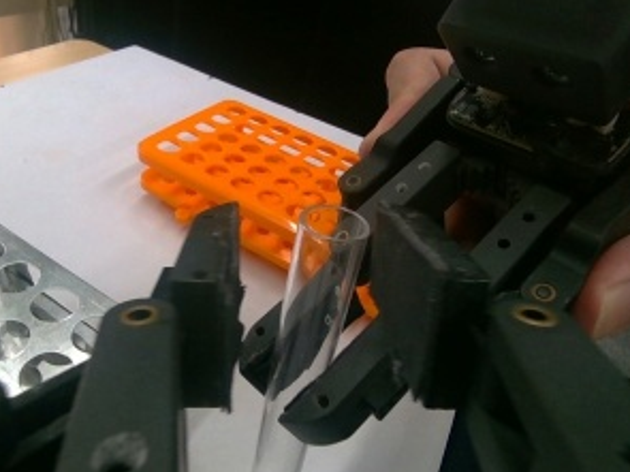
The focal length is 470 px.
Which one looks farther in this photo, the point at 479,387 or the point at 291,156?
the point at 291,156

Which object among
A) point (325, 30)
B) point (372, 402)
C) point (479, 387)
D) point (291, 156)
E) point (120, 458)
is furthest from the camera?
point (325, 30)

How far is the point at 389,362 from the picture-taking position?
0.371ft

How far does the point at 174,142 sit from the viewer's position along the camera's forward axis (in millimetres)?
341

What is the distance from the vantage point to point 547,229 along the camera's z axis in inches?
4.87

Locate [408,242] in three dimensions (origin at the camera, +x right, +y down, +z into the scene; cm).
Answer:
(1.7, 0.1, 8.7)

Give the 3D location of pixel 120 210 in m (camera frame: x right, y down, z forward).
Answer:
(-0.149, -0.020, 0.341)

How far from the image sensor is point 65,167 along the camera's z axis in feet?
1.193

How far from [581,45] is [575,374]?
0.071m

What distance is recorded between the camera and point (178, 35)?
1.327 meters

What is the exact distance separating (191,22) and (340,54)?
482 mm

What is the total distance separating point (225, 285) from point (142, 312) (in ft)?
0.046

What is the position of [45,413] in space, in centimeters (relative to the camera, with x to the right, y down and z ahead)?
(-4.0, 2.6, 6.4)

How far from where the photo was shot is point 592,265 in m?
0.120

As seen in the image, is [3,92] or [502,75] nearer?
[502,75]

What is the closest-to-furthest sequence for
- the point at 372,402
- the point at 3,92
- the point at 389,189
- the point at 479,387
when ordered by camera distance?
1. the point at 479,387
2. the point at 372,402
3. the point at 389,189
4. the point at 3,92

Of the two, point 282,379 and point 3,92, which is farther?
point 3,92

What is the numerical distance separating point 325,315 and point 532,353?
0.047 meters

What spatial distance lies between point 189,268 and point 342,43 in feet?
3.655

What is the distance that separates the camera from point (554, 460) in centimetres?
5.4

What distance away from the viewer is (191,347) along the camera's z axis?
0.076 metres

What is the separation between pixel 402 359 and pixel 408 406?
204 mm

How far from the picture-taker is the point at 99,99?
1.510ft
